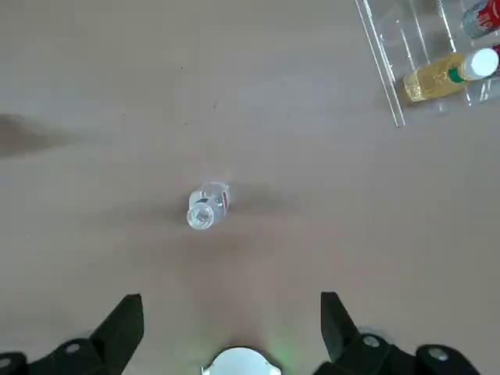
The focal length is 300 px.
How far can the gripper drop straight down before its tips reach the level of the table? 0.493 m
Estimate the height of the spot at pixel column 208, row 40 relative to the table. 0.000 m
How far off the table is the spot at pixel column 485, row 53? 0.180 m
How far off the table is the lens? 0.638 m
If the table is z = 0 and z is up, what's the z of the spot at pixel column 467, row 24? 0.070 m
